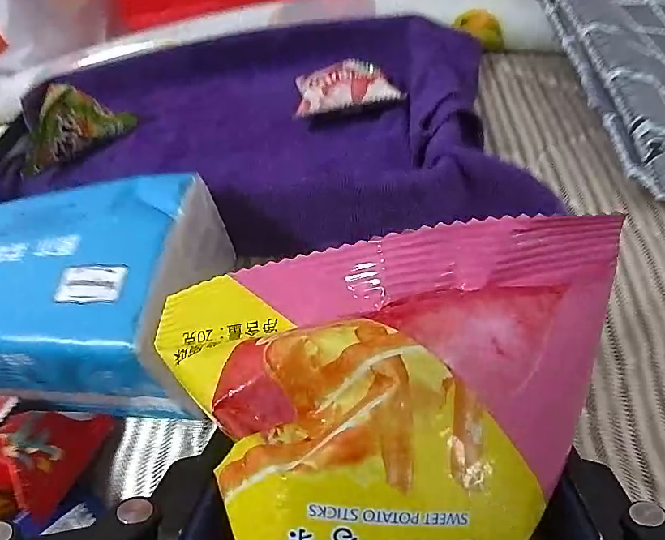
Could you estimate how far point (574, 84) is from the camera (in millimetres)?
316

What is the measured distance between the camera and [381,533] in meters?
0.07

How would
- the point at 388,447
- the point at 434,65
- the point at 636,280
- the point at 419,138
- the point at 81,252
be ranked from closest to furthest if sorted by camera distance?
the point at 388,447 < the point at 81,252 < the point at 636,280 < the point at 419,138 < the point at 434,65

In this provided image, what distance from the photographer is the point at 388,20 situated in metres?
0.34

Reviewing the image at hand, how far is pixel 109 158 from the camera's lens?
318 millimetres

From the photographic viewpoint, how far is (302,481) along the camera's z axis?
7.2 centimetres

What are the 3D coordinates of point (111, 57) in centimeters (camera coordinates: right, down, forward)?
(-19.4, -18.1, 37.3)

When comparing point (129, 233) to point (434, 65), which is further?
point (434, 65)

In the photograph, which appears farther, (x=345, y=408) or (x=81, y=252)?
(x=81, y=252)

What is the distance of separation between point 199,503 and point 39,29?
493 millimetres

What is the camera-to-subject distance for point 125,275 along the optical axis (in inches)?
6.14

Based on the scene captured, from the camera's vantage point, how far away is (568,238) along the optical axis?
8.4 centimetres

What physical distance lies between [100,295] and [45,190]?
0.703ft

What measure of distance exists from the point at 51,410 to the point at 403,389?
0.16 m

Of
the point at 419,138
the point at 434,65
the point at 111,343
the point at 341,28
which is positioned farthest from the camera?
the point at 341,28

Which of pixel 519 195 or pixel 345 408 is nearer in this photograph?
pixel 345 408

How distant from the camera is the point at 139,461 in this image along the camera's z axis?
0.17m

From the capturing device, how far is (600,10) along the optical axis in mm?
265

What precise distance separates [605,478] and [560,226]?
48mm

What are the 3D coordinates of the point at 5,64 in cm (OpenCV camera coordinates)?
(-34.1, -20.9, 40.0)

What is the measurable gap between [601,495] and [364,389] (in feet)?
0.15

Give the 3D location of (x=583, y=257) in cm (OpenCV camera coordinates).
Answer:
(4.5, -0.3, 8.2)

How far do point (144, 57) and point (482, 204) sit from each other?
0.31 metres
